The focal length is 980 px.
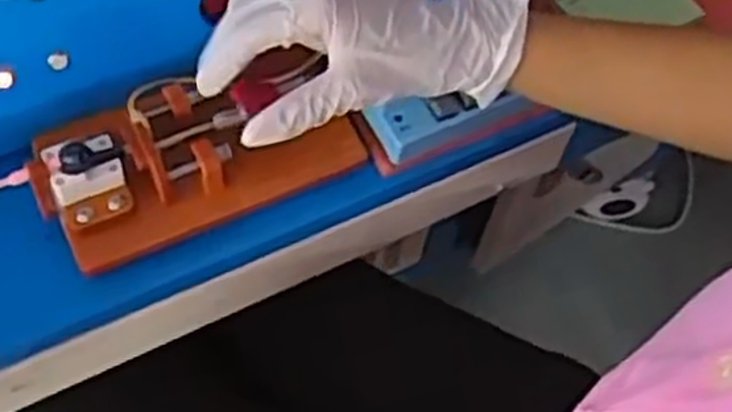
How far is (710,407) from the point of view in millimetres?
276

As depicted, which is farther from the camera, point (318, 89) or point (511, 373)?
point (511, 373)

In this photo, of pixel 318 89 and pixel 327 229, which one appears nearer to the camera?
pixel 318 89

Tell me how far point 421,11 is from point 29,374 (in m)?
0.287

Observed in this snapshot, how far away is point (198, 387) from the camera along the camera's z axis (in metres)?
0.629

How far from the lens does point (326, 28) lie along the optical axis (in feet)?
1.582

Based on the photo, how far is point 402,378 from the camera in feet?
2.166

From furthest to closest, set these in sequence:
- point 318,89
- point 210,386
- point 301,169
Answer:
point 210,386 → point 301,169 → point 318,89

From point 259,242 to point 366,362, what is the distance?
0.150 meters

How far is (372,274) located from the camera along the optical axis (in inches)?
25.87

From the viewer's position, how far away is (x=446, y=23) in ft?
1.667

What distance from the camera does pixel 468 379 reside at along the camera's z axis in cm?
66.2

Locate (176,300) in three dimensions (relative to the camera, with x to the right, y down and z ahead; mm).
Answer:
(-107, 53, 548)

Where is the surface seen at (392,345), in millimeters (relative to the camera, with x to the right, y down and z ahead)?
(16, 91, 658)

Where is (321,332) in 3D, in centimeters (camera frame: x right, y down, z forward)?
(-3.0, 8.3, 65.1)

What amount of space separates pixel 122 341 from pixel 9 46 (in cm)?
17.6

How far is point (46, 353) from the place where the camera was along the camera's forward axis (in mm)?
523

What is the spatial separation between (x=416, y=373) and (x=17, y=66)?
0.326 metres

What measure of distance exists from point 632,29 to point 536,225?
60.8 cm

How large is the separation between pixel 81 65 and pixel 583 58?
26.4cm

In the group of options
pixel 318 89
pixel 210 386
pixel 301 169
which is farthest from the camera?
pixel 210 386

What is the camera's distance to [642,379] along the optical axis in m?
0.318

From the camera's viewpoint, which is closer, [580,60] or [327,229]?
[580,60]
